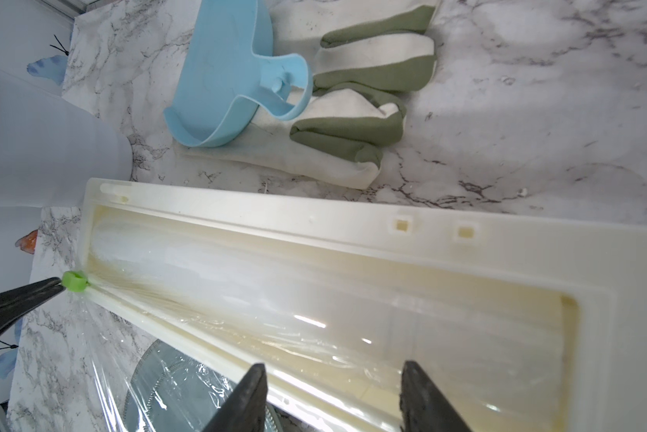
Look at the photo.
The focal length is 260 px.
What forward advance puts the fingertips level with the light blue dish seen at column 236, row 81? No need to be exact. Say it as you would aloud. twenty-one centimetres
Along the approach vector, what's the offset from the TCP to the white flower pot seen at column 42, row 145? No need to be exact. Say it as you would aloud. nineteen centimetres
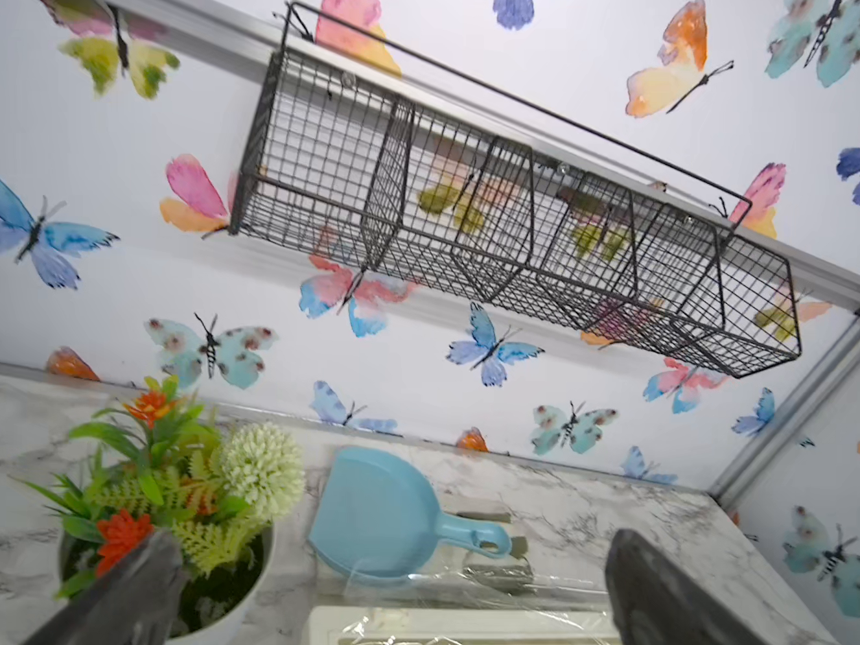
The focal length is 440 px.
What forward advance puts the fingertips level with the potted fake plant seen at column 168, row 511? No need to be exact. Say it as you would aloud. eleven centimetres
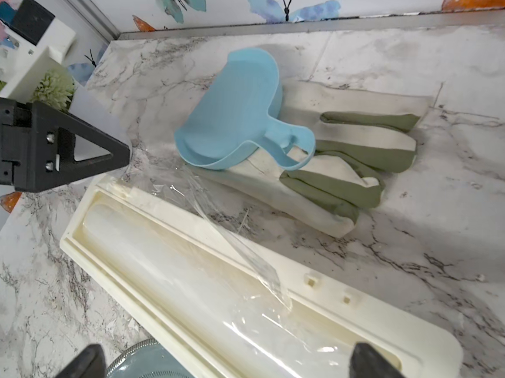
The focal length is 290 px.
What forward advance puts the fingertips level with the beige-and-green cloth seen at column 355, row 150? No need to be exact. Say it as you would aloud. eighteen centimetres
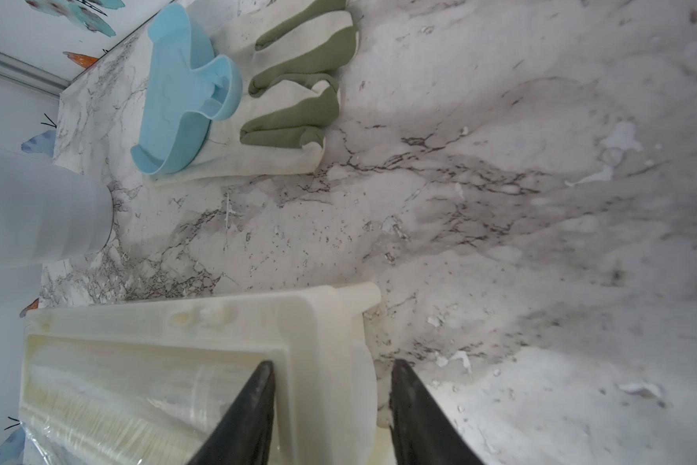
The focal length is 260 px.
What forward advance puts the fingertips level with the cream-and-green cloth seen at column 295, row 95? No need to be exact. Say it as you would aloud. fourteen centimetres
